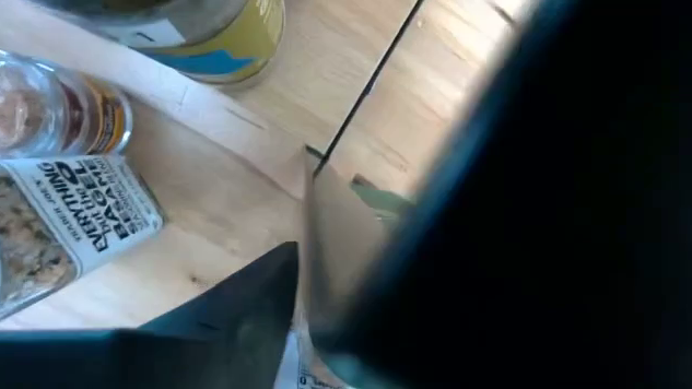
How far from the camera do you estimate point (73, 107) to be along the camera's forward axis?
131 millimetres

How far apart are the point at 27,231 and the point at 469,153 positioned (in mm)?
186

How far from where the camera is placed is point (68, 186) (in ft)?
0.398

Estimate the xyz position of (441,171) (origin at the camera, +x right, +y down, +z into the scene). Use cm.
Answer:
(5.2, -1.3, 19.3)

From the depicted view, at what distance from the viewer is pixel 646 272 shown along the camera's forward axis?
0.215 meters

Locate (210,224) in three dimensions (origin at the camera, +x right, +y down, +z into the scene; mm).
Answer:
(-70, 16, 184)

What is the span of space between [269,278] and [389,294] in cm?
13.5

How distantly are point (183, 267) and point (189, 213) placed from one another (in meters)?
0.029

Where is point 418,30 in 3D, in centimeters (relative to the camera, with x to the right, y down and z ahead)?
(3.7, -8.4, 17.9)

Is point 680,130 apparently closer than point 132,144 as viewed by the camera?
No

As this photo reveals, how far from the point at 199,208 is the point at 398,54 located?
12.9cm

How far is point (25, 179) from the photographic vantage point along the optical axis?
108 millimetres

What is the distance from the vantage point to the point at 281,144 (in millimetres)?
182

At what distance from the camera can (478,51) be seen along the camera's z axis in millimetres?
184

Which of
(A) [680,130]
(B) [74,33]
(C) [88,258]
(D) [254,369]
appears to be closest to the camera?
(D) [254,369]

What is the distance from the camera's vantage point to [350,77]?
180 mm

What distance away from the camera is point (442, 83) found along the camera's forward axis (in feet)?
0.606

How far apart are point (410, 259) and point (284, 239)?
72 mm

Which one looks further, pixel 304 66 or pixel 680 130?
pixel 680 130

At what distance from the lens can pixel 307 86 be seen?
179 mm

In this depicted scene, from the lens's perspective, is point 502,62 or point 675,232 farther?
point 675,232

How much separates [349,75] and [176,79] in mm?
84

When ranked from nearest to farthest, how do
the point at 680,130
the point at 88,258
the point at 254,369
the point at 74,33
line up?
1. the point at 254,369
2. the point at 88,258
3. the point at 74,33
4. the point at 680,130
